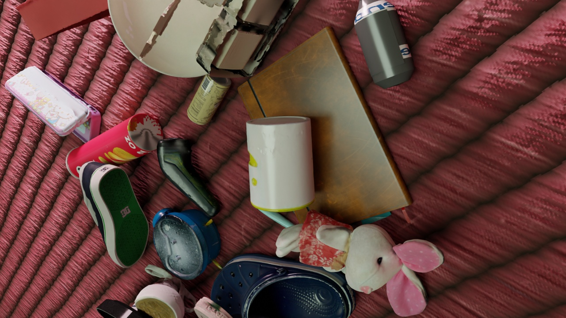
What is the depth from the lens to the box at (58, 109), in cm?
81.7
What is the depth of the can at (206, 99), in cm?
60.2
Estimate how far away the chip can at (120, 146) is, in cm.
74.3
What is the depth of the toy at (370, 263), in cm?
48.9
